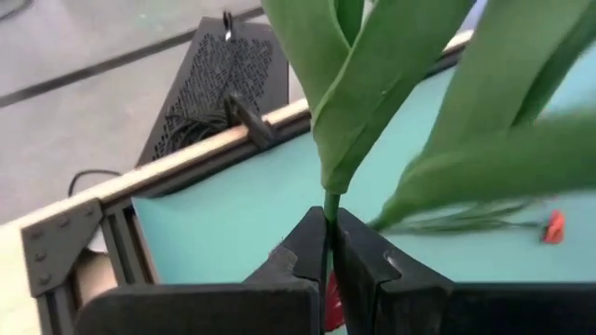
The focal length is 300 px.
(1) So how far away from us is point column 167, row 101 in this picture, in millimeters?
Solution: 683 mm.
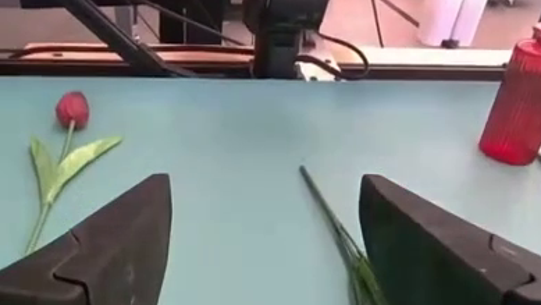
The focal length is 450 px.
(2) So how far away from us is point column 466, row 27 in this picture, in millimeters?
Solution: 3158 mm.
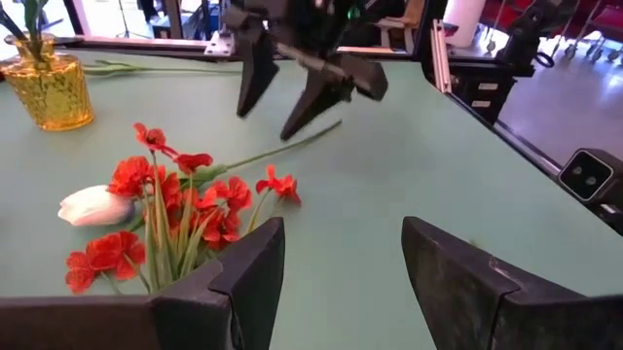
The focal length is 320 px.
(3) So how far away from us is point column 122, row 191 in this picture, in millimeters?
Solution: 240 mm.
